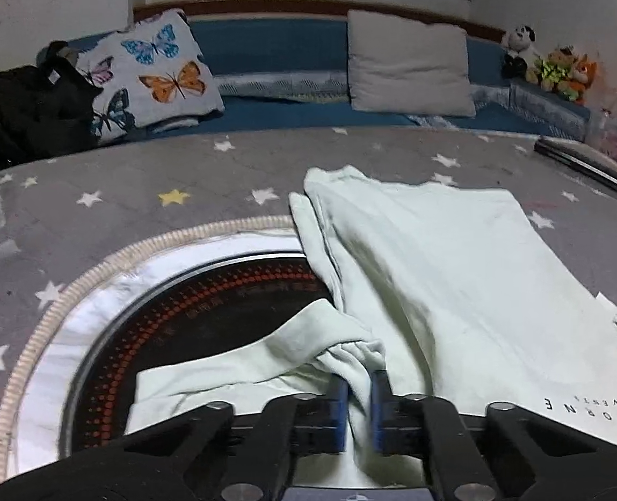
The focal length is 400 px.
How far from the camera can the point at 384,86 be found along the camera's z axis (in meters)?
1.573

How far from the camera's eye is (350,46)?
1574mm

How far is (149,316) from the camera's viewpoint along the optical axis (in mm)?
216

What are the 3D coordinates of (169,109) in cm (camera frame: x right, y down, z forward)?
(-49.0, -49.2, 127.0)

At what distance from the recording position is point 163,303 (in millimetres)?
224

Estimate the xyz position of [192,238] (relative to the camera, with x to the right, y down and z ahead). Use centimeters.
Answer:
(-8.1, -0.9, 27.2)

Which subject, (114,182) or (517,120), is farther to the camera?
(517,120)

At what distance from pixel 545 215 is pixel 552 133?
159.5cm

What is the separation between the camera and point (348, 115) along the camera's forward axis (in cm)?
154.7

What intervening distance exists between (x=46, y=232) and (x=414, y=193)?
30.6cm

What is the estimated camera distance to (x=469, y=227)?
0.284 m

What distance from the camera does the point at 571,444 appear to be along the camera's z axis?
6.3 centimetres

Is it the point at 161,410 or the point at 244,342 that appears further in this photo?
the point at 244,342

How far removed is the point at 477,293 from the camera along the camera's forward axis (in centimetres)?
22.1

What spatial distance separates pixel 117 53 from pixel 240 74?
1.794 feet

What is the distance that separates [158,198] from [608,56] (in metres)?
2.006

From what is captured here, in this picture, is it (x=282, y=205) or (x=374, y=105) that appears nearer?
(x=282, y=205)
